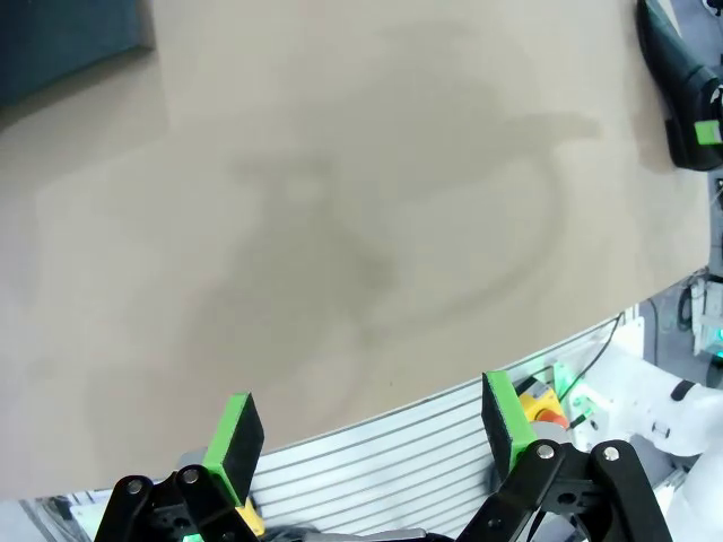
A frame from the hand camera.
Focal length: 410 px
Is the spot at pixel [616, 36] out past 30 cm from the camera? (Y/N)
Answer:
Y
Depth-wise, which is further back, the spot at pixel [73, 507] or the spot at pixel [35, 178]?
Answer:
the spot at pixel [73, 507]
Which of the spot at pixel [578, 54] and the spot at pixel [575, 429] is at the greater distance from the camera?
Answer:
the spot at pixel [575, 429]
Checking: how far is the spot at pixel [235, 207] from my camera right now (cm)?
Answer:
33.4 cm
